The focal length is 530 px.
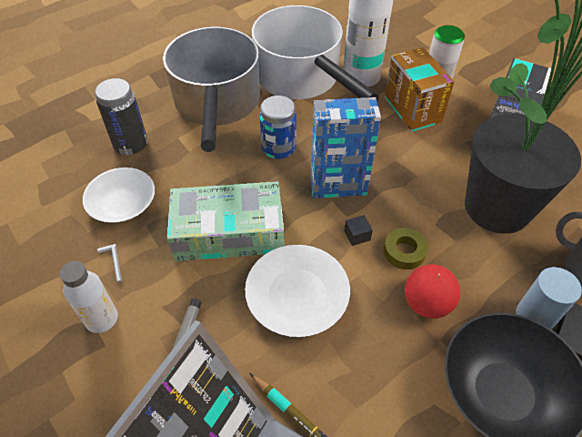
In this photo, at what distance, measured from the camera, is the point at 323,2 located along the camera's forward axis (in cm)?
123.1

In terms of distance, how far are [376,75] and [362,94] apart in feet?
0.657

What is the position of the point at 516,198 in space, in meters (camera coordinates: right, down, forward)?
(0.315, -0.027, 0.744)

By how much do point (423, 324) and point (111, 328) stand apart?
0.432 meters

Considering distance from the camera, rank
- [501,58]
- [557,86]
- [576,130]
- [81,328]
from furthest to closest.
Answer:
[501,58] > [576,130] > [81,328] > [557,86]

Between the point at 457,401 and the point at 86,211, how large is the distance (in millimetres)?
599

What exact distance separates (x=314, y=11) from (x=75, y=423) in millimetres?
829

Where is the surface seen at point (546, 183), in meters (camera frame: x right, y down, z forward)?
(0.344, -0.047, 0.721)

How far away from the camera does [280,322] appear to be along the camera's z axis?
731 mm

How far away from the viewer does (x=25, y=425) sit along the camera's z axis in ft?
2.163

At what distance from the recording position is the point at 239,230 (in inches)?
30.09

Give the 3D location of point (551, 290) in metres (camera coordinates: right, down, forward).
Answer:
(0.329, 0.091, 0.675)

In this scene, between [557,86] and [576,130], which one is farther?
[576,130]

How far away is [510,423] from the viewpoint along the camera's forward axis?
0.656 metres

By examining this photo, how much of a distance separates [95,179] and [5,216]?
0.153 meters

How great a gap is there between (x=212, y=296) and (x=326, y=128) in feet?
0.949

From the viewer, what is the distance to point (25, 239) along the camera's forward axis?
82.8 cm

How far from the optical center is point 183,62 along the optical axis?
1.027 m

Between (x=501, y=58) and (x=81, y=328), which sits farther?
(x=501, y=58)

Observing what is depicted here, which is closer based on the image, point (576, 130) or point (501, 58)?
point (576, 130)

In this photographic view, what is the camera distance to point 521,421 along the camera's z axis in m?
0.657

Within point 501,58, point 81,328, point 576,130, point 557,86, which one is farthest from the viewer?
point 501,58

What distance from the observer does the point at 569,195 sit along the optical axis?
882mm
